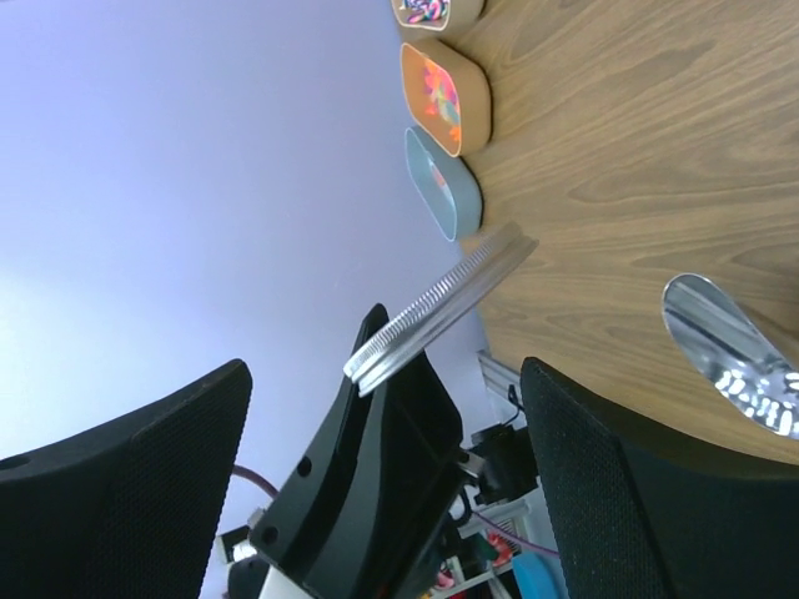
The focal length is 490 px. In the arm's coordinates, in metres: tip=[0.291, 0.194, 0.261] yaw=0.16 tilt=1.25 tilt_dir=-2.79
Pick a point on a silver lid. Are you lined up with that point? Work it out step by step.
Silver lid: pixel (481, 271)
Spot straight below the gripper: (397, 362)
Gap right in the picture: about -0.011 m (as if seen from straight overhead; perspective puts the point's pixel right of the landing spot)
Gap up in the picture: about 0.019 m
Picture right, in the arm's axes = (cos(yaw), sin(yaw)) = (cos(0.16), sin(0.16)) = (0.987, 0.159)
Picture up, in the arm's axes = (-sin(yaw), cos(yaw)) = (-0.159, 0.987)
Move = gap right * picture right + gap up * picture up = -0.011 * (0.987, 0.159) + 0.019 * (-0.159, 0.987) = (-0.014, 0.017) m
Target = tip + move = (0.291, 0.194) + (-0.014, 0.017) = (0.277, 0.211) m
Length of the move = sqrt((-0.014)^2 + 0.017^2) = 0.022 m
Lined up (within 0.02 m)? 0.022 >= 0.02, so no
